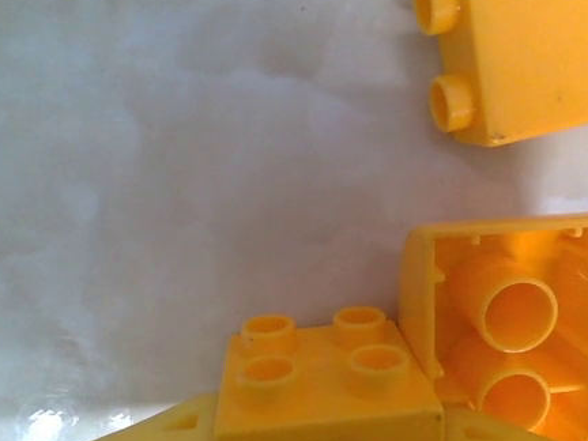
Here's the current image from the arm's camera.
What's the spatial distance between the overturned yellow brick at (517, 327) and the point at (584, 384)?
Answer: 17 millimetres.
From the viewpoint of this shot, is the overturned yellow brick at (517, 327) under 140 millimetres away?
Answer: Yes.
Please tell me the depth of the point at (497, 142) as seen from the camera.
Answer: 84 millimetres.
